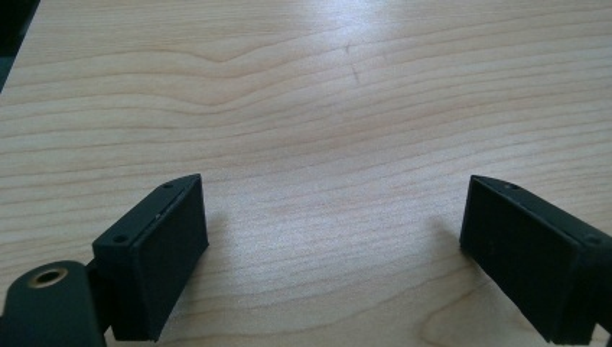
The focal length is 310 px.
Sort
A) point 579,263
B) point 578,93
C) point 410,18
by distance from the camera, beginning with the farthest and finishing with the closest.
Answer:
point 410,18
point 578,93
point 579,263

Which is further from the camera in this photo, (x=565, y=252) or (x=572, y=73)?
(x=572, y=73)

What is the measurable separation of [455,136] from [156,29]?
0.151 metres

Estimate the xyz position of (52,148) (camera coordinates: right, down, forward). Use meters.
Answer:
(-0.102, -0.010, 0.126)

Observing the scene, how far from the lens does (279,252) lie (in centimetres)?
10.6

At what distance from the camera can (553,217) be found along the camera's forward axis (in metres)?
0.070

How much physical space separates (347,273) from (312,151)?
4.7cm

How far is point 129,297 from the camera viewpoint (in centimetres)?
6.1

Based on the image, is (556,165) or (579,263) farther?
(556,165)

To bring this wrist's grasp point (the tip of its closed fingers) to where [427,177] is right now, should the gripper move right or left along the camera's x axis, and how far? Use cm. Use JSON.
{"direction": "right", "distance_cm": 3.6}

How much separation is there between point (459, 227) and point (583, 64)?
0.106 metres

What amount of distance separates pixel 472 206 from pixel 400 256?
29 mm

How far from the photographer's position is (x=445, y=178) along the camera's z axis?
118 mm

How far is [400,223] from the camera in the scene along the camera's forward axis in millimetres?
110

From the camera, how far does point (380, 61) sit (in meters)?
0.144

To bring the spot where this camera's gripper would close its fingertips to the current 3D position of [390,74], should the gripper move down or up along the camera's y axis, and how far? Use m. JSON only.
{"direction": "up", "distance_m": 0.051}

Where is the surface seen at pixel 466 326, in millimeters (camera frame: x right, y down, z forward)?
(50, 47, 95)

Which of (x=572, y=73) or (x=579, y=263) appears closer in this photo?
(x=579, y=263)

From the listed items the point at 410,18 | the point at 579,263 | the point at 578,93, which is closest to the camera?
the point at 579,263

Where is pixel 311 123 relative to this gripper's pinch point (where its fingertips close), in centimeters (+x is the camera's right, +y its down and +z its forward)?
(-0.8, -2.7, 1.6)

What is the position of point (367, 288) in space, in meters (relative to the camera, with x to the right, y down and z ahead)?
(0.020, 0.037, 0.100)

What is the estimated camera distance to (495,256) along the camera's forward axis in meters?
0.082

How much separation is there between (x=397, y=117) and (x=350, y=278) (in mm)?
68

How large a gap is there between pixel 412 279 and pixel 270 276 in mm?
46

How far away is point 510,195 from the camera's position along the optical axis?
0.258ft

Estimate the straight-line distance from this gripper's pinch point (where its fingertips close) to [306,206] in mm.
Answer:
11

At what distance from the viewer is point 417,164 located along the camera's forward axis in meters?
0.121
